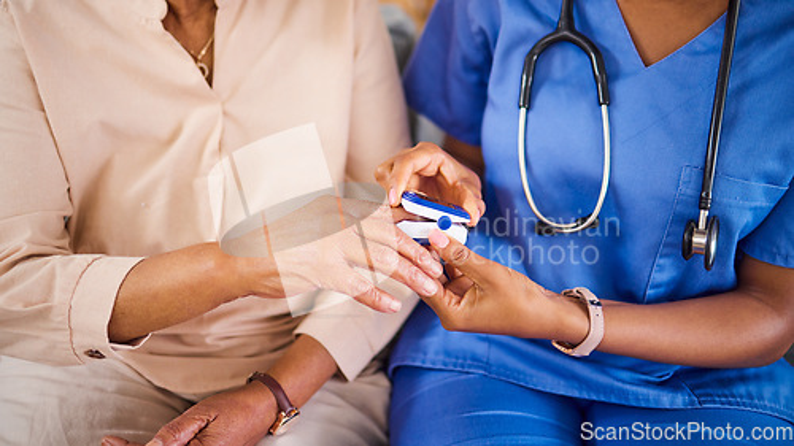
**What is the distance between point 532,199 and the stethoscope chest piece located at 701,242, measured point to point? Reply in plain English.**
From point 532,199 to the stethoscope chest piece located at 701,242 it is 167mm.

**What is the distance between the wristwatch located at 593,319 and point 56,181, measured point to point? Reply in plain English.**
From the wristwatch located at 593,319 to point 56,181 it is 493mm.

**What is the distance between point 46,234 and point 764,199, measured point to point? Reply in plain English.**
From point 46,234 to point 764,199 it is 637mm.

**camera to the wristwatch located at 593,319 distance pls
Reply in plain English.**
The distance from the camera to the wristwatch located at 593,319 comes out to 773mm.

